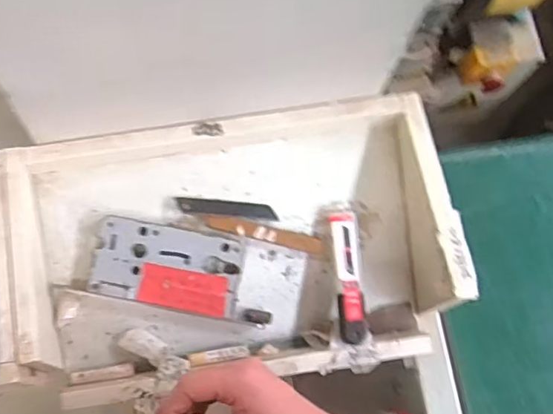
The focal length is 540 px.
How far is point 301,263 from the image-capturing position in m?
0.55

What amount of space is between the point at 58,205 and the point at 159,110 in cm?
13.7

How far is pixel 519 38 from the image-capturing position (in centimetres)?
113.0

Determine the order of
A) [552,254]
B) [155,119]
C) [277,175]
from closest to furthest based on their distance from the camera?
[155,119] < [277,175] < [552,254]

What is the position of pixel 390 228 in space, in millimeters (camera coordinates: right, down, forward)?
(110, 24, 572)

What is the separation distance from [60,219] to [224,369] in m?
0.24

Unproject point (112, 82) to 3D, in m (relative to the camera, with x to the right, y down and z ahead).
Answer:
(-0.138, -0.101, 0.449)

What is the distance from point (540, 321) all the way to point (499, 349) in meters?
0.07

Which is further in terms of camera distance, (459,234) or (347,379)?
(347,379)

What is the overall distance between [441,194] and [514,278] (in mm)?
351

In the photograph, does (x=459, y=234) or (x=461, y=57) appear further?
(x=461, y=57)

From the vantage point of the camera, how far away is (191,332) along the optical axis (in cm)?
52.9

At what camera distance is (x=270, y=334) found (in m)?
0.54

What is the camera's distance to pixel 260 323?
531 mm

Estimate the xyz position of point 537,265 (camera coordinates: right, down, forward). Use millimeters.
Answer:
(358, 88, 819)

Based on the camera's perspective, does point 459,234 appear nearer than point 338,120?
Yes

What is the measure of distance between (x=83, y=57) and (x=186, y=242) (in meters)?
0.19

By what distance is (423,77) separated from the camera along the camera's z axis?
1076 millimetres

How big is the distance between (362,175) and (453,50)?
0.62 metres

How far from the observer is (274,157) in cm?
55.7

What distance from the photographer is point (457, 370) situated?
2.492ft

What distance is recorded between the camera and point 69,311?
501 millimetres

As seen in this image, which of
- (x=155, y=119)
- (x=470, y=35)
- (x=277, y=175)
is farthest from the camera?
(x=470, y=35)
